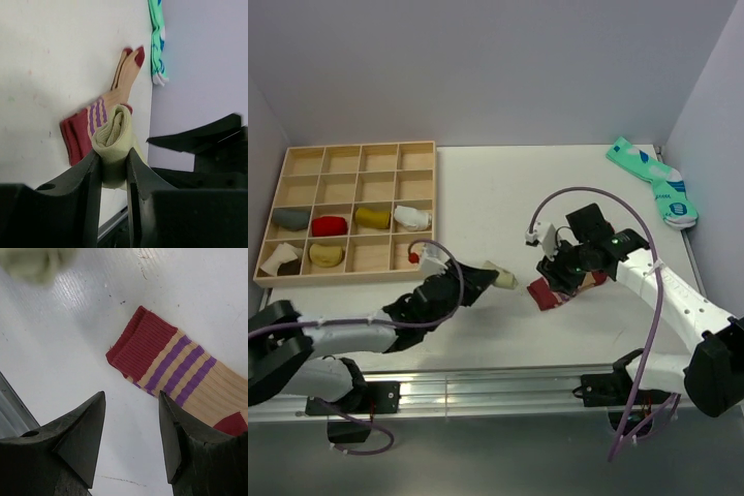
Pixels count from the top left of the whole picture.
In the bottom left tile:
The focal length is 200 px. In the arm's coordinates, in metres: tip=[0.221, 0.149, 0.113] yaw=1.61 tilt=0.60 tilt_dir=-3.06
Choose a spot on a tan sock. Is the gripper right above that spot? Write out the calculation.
Tan sock: pixel (191, 372)
Where the gripper would land: (137, 365)
Error right in the picture ≈ 0.064 m
Error up in the picture ≈ -0.009 m
Picture right, in the arm's axes = (cos(yaw), sin(yaw)) = (cos(1.61), sin(1.61)) = (-0.039, 0.999)
Picture up, in the arm's axes = (-sin(yaw), cos(yaw)) = (-0.999, -0.039)
Move = error right × picture right + error up × picture up = 0.064 × (-0.039, 0.999) + (-0.009) × (-0.999, -0.039) = (0.006, 0.064) m
Target = tip + move = (0.221, 0.149) + (0.006, 0.064) = (0.227, 0.213) m
Distance to move = √(0.006² + 0.064²) = 0.064 m
Lined up (within 0.02 m)? 0.064 ≥ 0.02, so no
